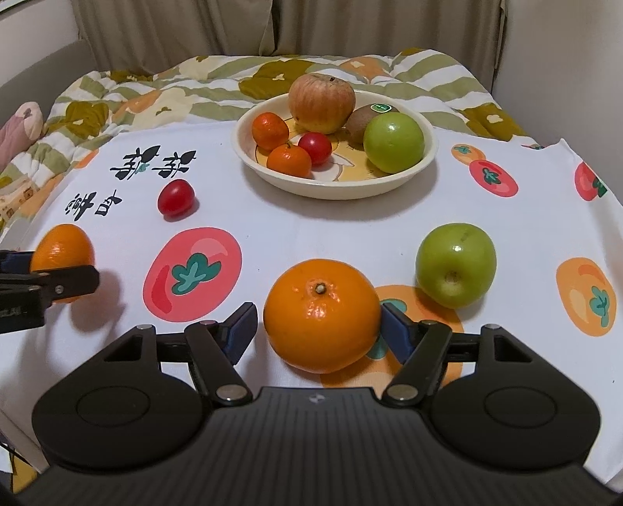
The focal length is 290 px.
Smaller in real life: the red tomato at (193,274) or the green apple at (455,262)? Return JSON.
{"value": "green apple"}
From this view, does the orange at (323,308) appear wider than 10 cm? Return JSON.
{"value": false}
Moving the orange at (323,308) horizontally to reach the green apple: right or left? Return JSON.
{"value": "right"}
